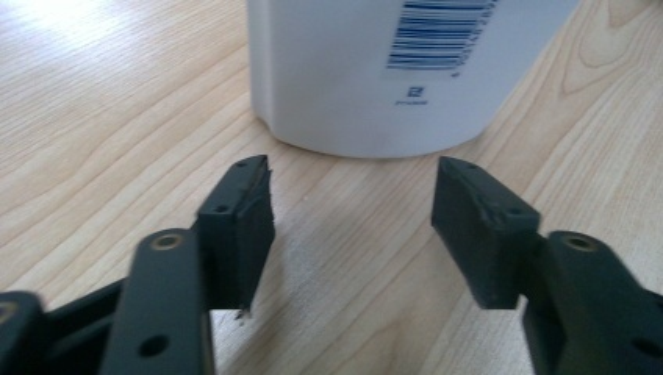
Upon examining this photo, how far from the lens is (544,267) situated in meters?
0.07

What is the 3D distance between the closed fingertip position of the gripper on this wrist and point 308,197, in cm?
2.7

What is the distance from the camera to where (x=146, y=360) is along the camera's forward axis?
0.155 ft

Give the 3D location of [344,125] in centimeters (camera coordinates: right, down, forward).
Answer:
(0.5, -2.2, 12.0)

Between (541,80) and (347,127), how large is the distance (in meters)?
0.12

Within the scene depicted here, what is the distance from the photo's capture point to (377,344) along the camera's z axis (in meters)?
0.11

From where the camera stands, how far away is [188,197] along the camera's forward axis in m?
0.13

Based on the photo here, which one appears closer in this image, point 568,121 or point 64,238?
point 64,238

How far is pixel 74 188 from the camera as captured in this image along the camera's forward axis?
124 mm

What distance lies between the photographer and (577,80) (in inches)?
6.79

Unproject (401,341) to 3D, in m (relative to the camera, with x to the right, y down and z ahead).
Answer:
(0.023, 0.051, 0.112)

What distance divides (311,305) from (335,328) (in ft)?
0.04

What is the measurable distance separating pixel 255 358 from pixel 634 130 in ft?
0.64

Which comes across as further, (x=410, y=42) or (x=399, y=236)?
(x=399, y=236)

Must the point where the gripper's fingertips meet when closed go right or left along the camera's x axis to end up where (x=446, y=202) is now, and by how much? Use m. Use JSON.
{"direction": "right", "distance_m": 0.023}

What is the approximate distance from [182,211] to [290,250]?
0.04 m

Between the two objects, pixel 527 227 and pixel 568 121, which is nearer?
pixel 527 227

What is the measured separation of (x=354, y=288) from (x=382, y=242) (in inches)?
0.78

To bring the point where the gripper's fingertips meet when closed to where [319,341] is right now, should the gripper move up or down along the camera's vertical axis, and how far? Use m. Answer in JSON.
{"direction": "down", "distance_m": 0.048}

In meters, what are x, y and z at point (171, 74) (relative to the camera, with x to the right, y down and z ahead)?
(-0.072, -0.051, 0.152)

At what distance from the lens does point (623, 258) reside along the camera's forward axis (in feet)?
0.43

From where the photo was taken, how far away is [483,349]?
11.2 centimetres

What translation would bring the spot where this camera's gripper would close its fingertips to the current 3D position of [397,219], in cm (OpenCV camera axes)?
(1.6, 1.0, 1.9)

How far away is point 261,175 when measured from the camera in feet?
0.31

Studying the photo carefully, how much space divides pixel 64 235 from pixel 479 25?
5.74 inches

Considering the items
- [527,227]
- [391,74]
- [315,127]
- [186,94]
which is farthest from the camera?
[186,94]

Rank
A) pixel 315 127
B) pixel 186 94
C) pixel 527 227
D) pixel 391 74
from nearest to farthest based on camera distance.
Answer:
1. pixel 527 227
2. pixel 391 74
3. pixel 315 127
4. pixel 186 94
